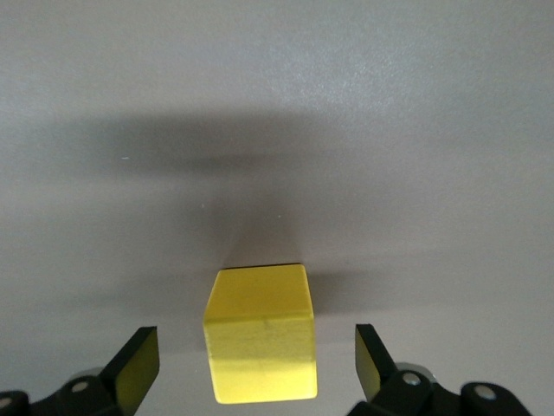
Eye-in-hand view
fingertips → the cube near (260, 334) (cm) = 1.7
